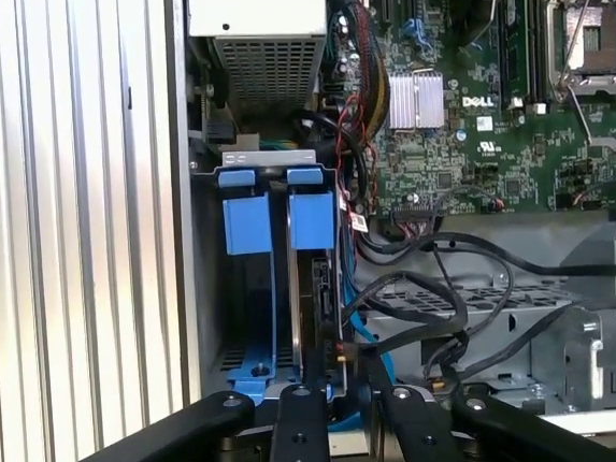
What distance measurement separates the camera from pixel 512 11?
33.3cm

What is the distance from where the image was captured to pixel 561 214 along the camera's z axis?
0.369 m

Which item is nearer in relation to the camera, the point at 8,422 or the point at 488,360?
the point at 488,360

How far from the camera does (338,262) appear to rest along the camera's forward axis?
0.694 ft

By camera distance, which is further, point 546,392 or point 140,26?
point 140,26

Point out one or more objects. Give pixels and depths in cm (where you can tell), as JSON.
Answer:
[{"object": "blue cable", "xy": [364, 332]}, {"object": "disk", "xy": [316, 278], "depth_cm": 20.8}]

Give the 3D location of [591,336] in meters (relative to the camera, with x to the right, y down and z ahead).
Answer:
(0.145, 0.054, 0.215)

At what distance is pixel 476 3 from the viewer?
28.5cm

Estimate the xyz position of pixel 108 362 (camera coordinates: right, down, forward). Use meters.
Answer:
(-0.161, 0.106, 0.340)

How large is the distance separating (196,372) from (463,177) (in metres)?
0.262

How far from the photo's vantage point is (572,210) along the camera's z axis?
0.362 m

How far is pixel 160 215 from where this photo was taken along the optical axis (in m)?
0.347

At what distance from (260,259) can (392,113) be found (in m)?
0.157

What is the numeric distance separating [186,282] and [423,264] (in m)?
0.226

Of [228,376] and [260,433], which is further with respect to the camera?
[228,376]

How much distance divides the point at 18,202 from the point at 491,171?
0.379 metres

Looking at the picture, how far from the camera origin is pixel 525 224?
36.7 centimetres

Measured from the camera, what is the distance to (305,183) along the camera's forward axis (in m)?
0.200
